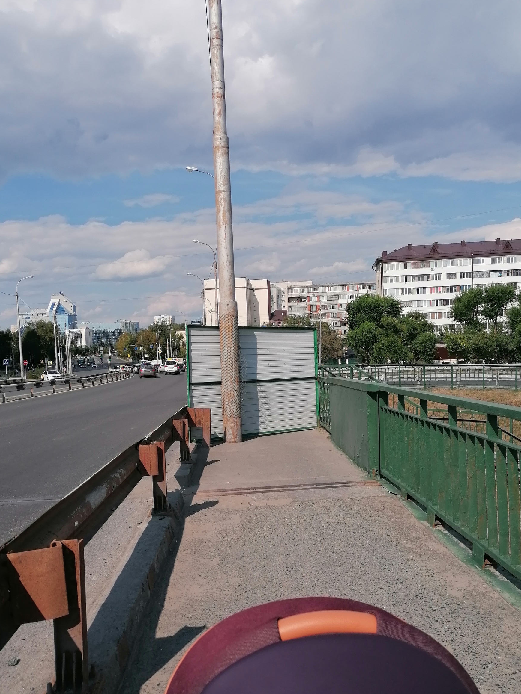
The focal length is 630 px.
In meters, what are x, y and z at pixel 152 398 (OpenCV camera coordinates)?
(-4.97, 2.41, 29.24)

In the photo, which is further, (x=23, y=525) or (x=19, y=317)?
(x=19, y=317)

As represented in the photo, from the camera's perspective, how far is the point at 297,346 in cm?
1371

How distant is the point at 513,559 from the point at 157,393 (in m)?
30.7

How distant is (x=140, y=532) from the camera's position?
545 centimetres

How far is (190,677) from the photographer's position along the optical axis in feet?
5.66

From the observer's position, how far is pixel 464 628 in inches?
140

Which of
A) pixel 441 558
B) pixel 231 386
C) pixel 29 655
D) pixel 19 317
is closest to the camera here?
pixel 29 655

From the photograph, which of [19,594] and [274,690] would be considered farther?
[19,594]

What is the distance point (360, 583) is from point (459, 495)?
1.10 meters

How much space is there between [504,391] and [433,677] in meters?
27.9

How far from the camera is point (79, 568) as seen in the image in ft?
8.82

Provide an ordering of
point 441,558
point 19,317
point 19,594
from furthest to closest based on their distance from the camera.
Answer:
1. point 19,317
2. point 441,558
3. point 19,594

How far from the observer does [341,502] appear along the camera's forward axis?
6760 mm

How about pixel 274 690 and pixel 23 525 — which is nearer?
pixel 274 690

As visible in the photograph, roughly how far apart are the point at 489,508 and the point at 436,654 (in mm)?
2772

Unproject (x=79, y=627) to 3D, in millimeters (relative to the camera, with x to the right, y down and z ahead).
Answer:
(-792, 1232, 2736)

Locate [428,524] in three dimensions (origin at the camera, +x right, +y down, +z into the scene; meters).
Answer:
(1.52, 1.62, 5.71)

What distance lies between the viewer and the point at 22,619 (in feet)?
8.07

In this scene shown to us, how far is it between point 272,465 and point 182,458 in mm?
1343

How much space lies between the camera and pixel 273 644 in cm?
158

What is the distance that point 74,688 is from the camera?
2718mm

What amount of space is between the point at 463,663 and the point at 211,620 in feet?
4.89
